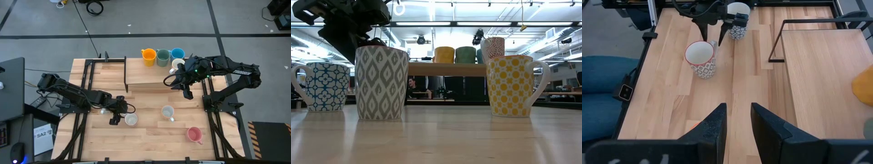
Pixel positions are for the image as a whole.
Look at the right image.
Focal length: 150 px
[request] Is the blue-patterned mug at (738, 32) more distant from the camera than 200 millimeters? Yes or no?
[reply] Yes
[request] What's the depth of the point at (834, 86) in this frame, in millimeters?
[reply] 310
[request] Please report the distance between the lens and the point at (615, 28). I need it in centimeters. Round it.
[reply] 179
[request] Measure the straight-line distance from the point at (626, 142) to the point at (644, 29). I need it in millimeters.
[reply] 1291
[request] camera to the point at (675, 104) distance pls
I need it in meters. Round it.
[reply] 0.47
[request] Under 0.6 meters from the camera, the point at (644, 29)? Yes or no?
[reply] No
